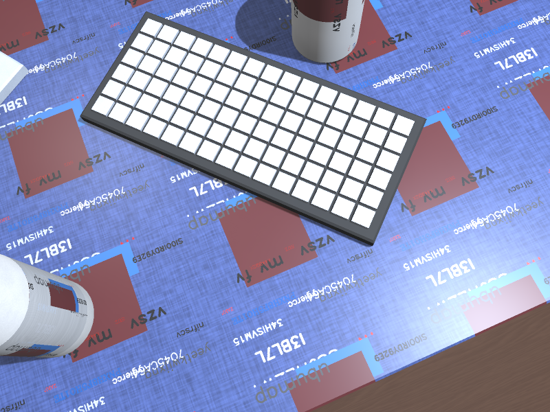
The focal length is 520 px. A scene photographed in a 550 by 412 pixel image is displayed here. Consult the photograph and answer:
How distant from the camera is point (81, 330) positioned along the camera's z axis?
42.8 centimetres

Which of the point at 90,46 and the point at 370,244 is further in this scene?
the point at 90,46

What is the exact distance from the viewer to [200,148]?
473mm

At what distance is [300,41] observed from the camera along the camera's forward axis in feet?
1.617

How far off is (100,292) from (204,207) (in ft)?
0.387

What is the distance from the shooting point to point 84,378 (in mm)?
433

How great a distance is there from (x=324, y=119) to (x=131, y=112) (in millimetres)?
182

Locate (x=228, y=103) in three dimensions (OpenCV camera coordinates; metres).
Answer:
(-0.044, -0.097, 0.486)

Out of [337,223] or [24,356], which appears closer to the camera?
[24,356]

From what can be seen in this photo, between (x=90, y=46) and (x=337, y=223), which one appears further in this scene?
(x=90, y=46)

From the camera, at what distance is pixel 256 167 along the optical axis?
0.468m

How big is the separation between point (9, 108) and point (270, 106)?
262mm

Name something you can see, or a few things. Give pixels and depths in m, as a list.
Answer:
- keyboard (258, 125): 0.477 m

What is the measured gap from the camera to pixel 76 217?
476mm

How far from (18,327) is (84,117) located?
0.746 feet

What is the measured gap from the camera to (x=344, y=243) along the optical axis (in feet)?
1.503

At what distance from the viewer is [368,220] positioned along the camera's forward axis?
17.55 inches

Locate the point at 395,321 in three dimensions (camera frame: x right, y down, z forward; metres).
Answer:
(0.102, 0.097, 0.436)
